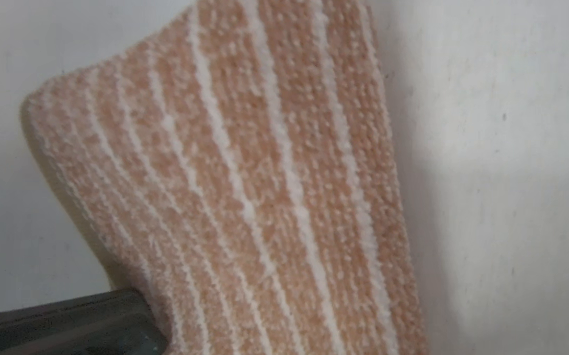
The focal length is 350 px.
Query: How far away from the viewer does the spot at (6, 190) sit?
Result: 9.2 inches.
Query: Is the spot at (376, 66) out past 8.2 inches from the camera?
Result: No.
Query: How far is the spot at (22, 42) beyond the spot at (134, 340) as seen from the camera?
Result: 4.1 inches.
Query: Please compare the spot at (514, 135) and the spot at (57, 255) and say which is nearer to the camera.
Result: The spot at (514, 135).
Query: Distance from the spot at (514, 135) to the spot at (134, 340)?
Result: 5.1 inches.
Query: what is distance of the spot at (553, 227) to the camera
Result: 2.9 inches.
